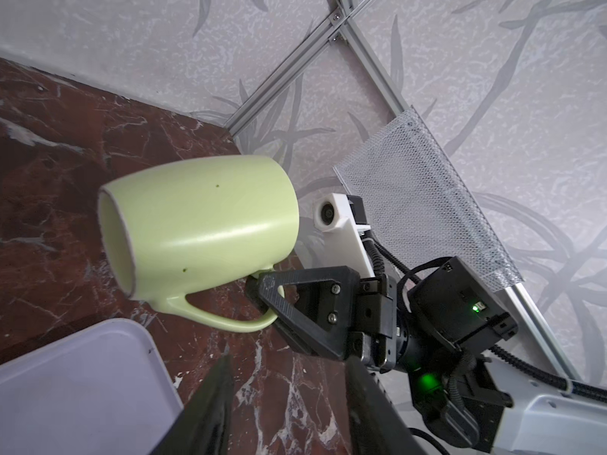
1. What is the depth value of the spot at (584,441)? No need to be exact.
Seen from the camera, the spot at (584,441) lies at a depth of 0.24 metres.
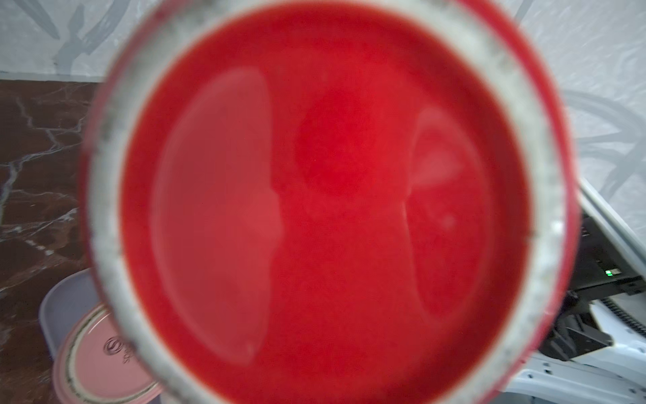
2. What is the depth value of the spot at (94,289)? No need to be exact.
Seen from the camera, the spot at (94,289) lies at a depth of 0.27 metres.
